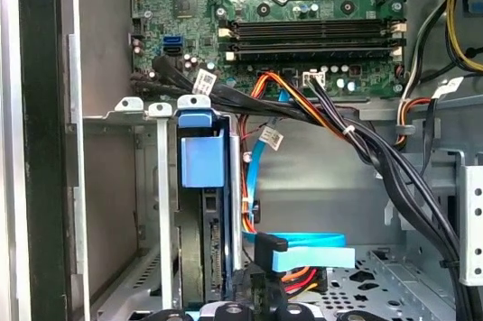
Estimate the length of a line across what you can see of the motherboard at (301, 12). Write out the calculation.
Actual span ~ 24.5 cm
Endpoints: (132, 12), (404, 12)
Span in the image = 404 - 132 = 272 px
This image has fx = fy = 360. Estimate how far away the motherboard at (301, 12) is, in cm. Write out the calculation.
Distance from the camera = focal length * actual span / span in the image = 360 * 24.5 / 272 = 32.4 cm
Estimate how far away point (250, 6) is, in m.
0.322
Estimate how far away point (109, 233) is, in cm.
26.3
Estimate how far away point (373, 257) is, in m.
0.326
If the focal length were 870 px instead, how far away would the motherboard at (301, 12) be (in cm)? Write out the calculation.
Distance from the camera = focal length * actual span / span in the image = 870 * 24.5 / 272 = 78.4 cm
